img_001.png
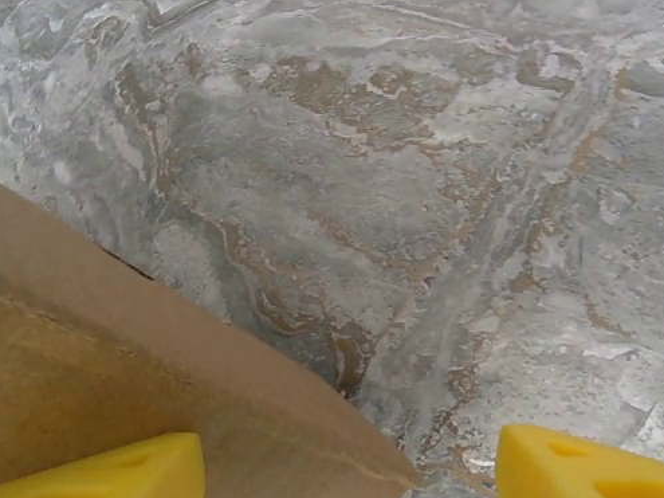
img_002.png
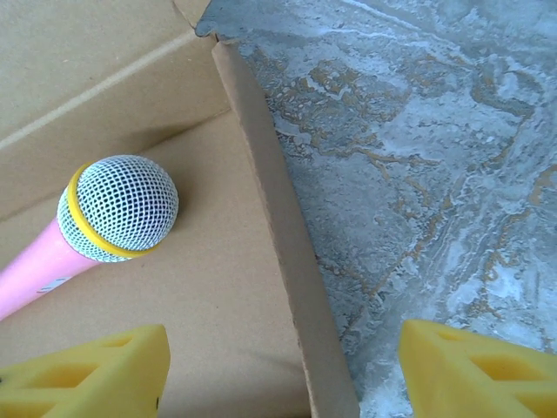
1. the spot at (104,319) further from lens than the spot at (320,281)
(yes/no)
Yes
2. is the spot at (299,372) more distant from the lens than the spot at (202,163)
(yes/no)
No
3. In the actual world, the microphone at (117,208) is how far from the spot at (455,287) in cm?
14.8
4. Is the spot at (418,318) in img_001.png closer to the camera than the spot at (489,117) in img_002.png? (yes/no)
No
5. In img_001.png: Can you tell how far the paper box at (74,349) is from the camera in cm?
7.6
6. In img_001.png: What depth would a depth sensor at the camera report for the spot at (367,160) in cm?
25.3
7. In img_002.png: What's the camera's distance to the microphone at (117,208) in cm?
14.6
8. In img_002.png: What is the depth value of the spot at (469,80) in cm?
14.7
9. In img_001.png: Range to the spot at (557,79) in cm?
21.4
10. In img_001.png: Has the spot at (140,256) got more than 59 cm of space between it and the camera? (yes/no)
No
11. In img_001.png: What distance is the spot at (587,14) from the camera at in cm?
21.6
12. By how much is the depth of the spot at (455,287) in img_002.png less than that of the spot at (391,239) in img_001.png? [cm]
9.0
